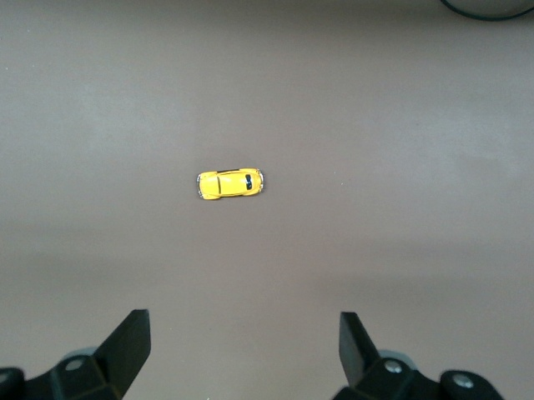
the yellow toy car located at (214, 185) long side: 4 inches
